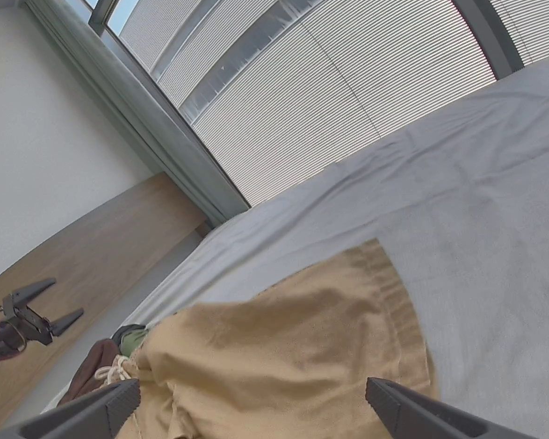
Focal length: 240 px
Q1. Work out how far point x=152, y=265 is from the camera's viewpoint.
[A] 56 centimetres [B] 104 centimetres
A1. B

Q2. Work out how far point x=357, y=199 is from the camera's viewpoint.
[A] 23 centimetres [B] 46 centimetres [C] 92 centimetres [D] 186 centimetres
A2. B

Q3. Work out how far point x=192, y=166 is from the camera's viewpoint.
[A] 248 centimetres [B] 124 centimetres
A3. B

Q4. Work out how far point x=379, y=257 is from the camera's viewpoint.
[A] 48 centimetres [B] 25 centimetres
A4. B

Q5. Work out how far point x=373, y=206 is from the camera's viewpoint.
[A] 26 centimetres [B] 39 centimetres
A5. B

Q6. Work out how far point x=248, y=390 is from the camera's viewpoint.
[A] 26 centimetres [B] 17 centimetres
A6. B

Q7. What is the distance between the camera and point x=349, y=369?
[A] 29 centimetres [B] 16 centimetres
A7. B

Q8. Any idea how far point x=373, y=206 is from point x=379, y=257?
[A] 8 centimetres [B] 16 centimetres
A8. B

